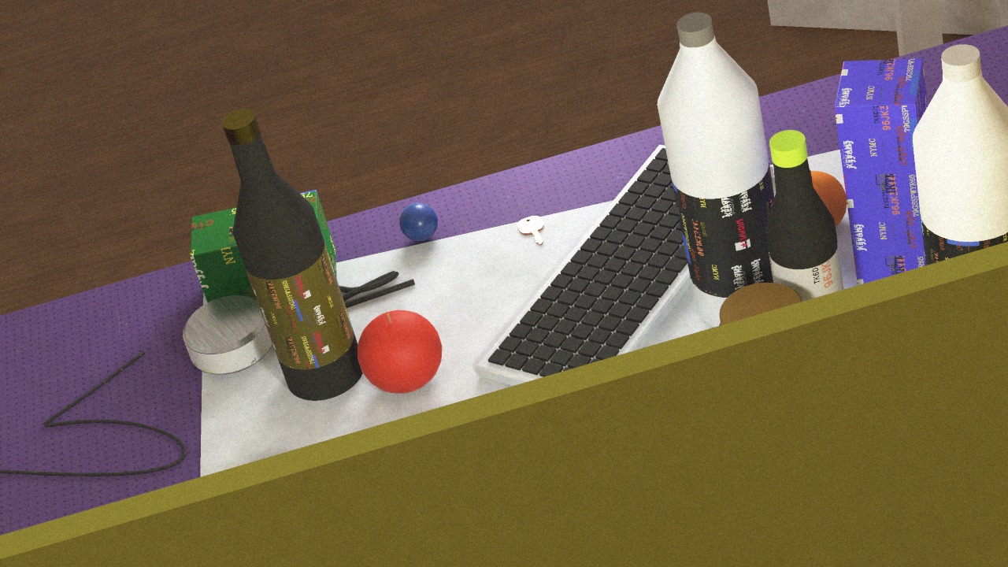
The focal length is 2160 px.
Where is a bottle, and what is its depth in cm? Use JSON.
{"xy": [717, 167], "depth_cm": 186.8}
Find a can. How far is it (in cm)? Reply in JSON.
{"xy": [227, 335], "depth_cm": 207.8}
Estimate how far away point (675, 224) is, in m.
2.10
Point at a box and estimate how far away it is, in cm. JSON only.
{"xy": [881, 163], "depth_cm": 188.3}
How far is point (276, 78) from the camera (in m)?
3.98
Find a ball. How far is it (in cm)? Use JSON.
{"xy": [418, 221], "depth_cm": 216.3}
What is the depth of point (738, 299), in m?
1.85
